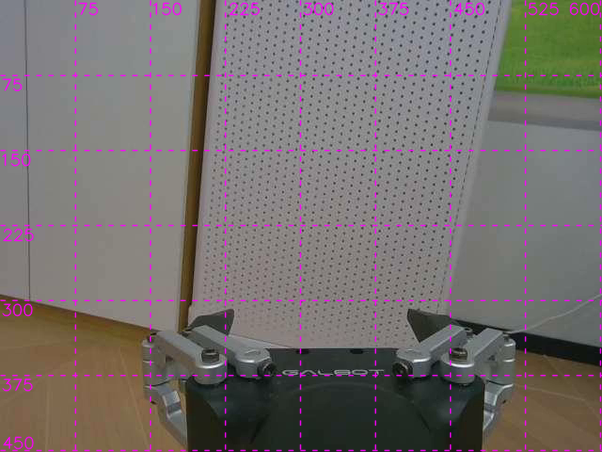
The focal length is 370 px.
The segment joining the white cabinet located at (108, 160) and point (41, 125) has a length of 18 centimeters.
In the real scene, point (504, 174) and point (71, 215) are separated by 118 centimeters, point to point.
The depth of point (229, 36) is 73 centimeters.
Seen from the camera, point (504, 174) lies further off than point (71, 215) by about 25 centimeters.
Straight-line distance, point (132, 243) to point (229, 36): 49 centimeters.
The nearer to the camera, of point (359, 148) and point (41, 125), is point (359, 148).
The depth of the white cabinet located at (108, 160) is 82 centimeters.
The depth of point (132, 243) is 84 centimeters.
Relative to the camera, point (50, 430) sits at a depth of 64 centimeters.
